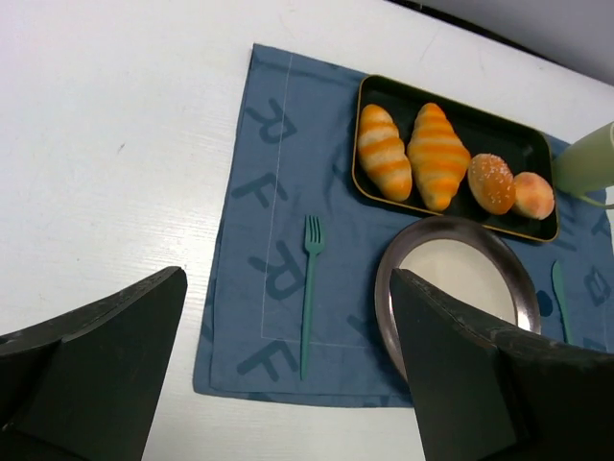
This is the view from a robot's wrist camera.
Q: Which way would you flick the green mug at 582,170, left or right from the camera's view, to widen its gap to the bread at 439,158?
A: right
Q: Moving the black tray at 483,132 which way, left or right, would make it more off-centre in the picture?
A: right
Q: After a top-bottom mirror of this image, would the green mug at 582,170 sit in the right or left half?
A: right
Q: If someone looks at this photo as it is, which side, left or right, should they search for the black tray at 483,132?
A: right
